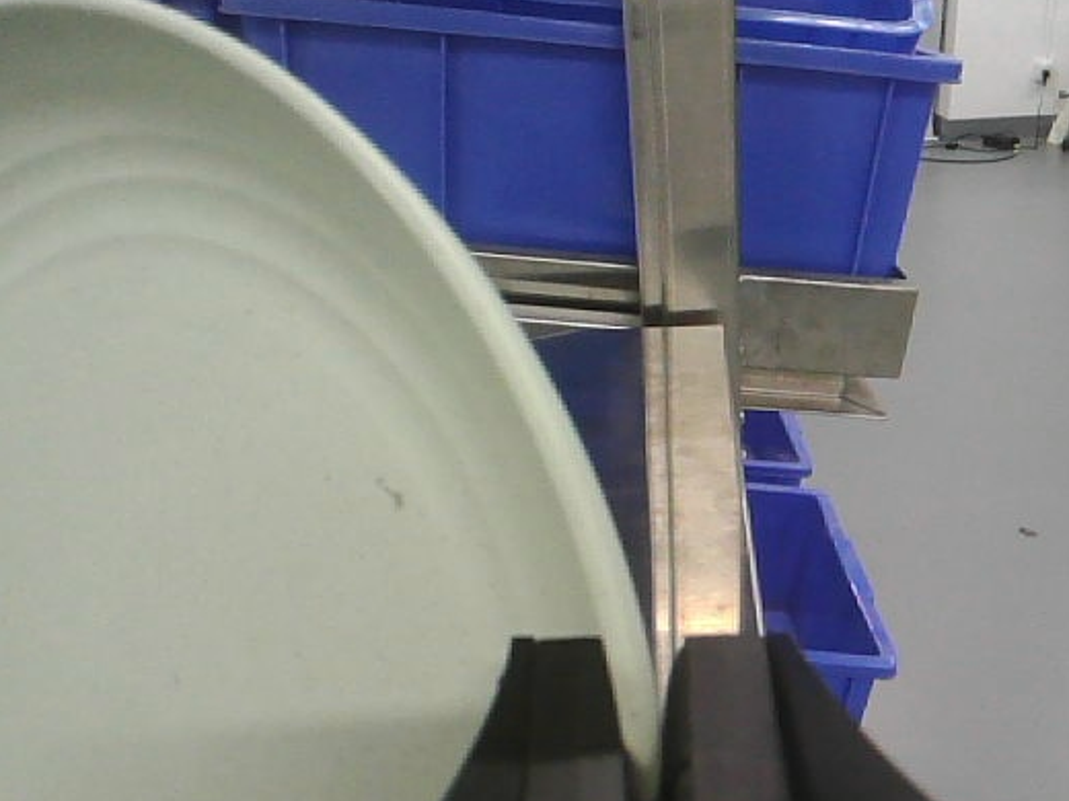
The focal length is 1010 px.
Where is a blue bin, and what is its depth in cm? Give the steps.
Pixel: (819, 598)
Edge pixels: (770, 486), (861, 716)
Apparent size = sqrt((861 - 770)^2 + (716 - 486)^2) = 247 px
Real size ≈ 26.9 cm
Depth = focal length * real size / apparent size = 1010 * 26.9 / 247 = 110.0 cm
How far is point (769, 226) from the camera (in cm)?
68.4
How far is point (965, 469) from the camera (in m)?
1.830
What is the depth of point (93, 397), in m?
0.166
